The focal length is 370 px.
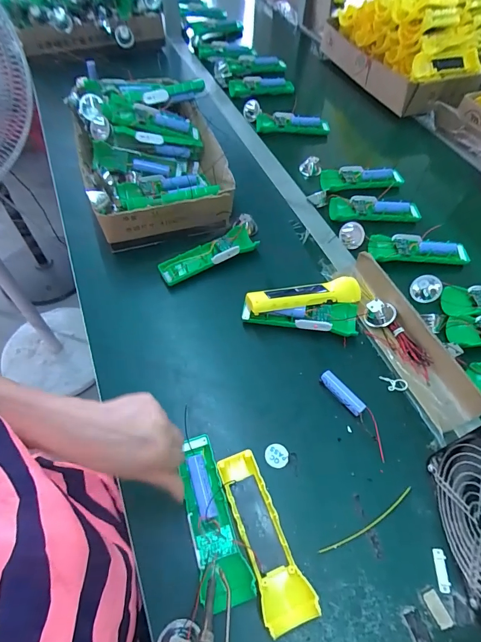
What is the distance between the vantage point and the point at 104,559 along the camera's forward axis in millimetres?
310

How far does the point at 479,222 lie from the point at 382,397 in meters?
0.619

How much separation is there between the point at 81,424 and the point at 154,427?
6.4cm

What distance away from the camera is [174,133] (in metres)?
0.732

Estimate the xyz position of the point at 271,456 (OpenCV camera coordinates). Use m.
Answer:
(0.038, 0.163, 0.445)

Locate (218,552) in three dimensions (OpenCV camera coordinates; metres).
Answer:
(-0.022, 0.229, 0.366)

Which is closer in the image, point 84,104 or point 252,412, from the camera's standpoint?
point 252,412

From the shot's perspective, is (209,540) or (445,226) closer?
(209,540)

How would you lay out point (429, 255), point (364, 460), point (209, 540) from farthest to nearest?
point (429, 255)
point (364, 460)
point (209, 540)

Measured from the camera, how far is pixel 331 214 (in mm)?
705

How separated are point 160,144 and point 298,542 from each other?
27.75 inches

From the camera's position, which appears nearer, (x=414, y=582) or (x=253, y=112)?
(x=414, y=582)

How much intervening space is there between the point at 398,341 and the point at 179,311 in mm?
325

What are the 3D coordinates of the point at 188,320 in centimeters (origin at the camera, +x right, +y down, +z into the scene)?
(-7.8, -0.1, 55.5)

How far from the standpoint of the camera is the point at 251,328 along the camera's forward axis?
54.2cm

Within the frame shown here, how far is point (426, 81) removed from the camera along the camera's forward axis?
2.863 feet

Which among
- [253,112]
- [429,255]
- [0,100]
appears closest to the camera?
[429,255]

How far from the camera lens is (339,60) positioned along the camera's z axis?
1.081 m

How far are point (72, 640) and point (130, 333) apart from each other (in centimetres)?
37.6

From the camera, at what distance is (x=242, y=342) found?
0.533m

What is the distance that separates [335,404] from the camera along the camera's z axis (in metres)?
0.479

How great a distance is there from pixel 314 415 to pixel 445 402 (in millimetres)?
171

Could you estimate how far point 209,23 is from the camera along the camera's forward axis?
1338 mm
